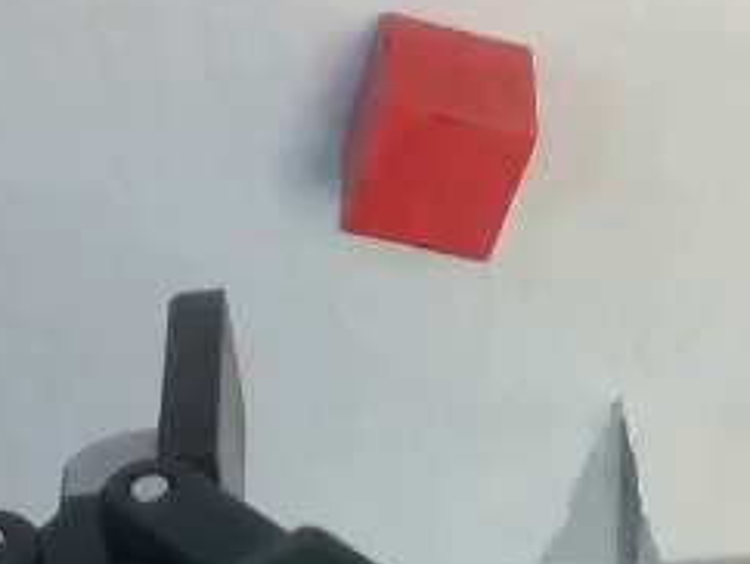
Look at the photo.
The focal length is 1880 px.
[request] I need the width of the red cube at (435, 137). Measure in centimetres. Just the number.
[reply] 5.3
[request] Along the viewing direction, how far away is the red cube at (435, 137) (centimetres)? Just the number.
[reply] 55.7
